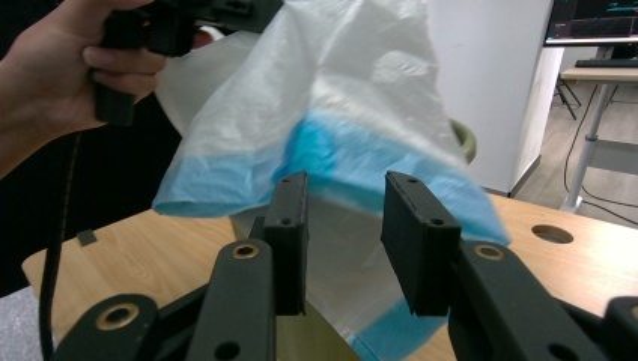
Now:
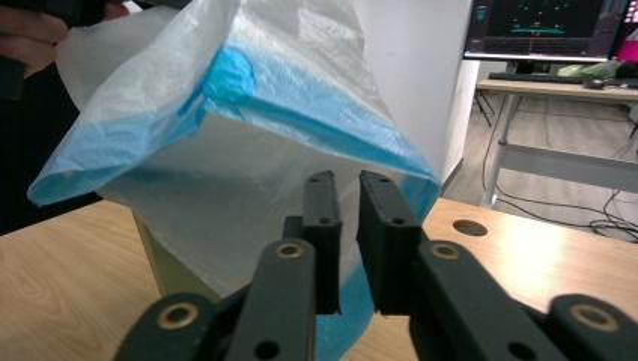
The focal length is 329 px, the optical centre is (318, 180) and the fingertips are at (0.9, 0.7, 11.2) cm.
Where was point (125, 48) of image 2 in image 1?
[214, 72]
